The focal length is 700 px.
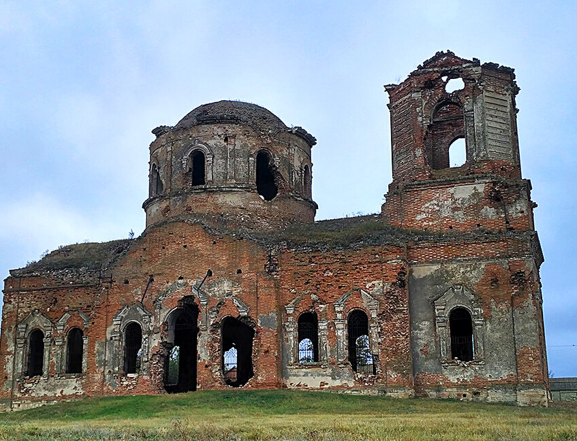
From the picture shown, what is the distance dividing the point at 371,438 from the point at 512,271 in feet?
40.5

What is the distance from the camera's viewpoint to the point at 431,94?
2433cm

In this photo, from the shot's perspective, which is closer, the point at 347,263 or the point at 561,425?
the point at 561,425

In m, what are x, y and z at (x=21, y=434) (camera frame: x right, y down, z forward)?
(-3.45, 2.77, 9.02)

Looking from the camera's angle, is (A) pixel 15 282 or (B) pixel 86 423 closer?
(B) pixel 86 423

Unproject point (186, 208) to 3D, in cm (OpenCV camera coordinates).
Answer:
(-384, -45, 2635)

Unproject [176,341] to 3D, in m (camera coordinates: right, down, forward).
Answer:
(-4.55, 4.92, 28.35)

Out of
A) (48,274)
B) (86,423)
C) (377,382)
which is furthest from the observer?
(48,274)

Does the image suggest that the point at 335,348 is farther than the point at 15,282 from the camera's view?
No

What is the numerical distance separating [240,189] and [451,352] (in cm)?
988

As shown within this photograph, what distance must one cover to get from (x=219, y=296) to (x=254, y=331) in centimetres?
168

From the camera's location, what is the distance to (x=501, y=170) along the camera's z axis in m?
22.9

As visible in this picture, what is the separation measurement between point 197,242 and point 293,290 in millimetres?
3758

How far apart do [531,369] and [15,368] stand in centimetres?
1775

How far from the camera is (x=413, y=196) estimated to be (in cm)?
2353

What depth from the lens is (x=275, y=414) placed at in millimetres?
17213

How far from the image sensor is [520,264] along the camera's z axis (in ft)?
68.2

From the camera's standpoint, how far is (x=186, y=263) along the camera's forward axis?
935 inches

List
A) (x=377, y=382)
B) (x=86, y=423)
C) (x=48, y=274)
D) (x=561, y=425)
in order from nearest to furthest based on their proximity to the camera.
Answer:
(x=561, y=425) → (x=86, y=423) → (x=377, y=382) → (x=48, y=274)

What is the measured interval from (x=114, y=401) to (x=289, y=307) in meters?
6.10

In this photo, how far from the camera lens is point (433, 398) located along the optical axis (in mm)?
20594

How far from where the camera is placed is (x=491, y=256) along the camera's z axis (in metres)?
21.2

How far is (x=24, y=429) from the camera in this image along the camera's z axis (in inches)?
485
